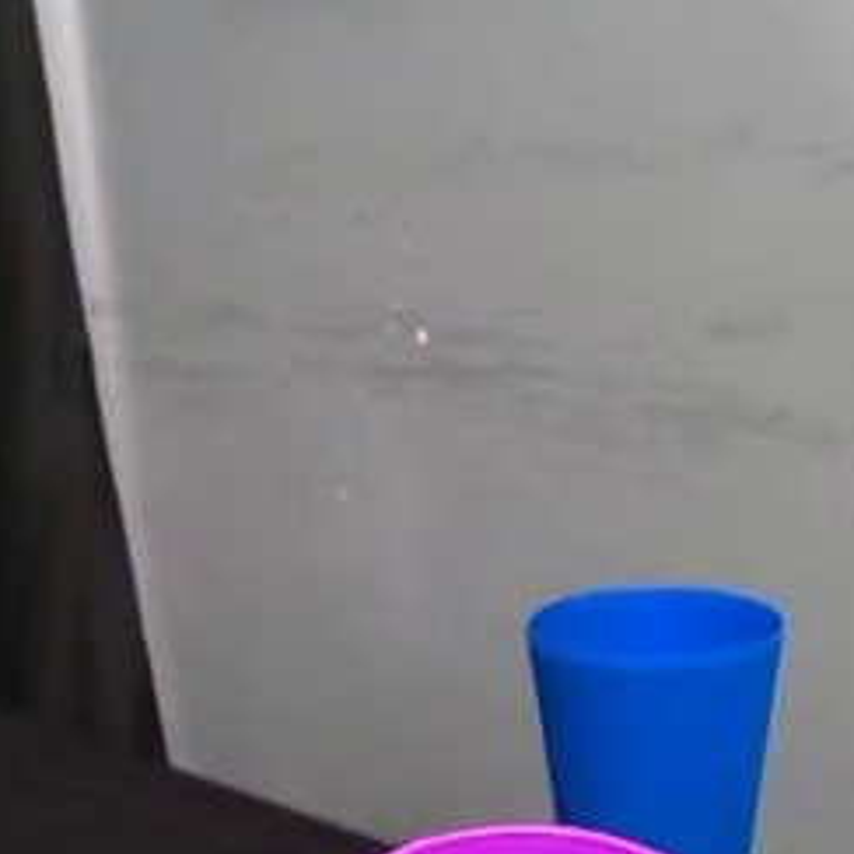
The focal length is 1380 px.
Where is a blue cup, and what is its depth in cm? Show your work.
Pixel: (659, 680)
Edge pixels: (544, 719), (766, 752)
Size in the image = sqrt((766 - 544)**2 + (752 - 719)**2) = 224 px
Real size ~ 5.2 cm
Distance = focal length * real size / size in the image = 1380 * 5.2 / 224 = 32.0 cm
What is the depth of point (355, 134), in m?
0.887
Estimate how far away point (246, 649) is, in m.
1.105
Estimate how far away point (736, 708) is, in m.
0.315
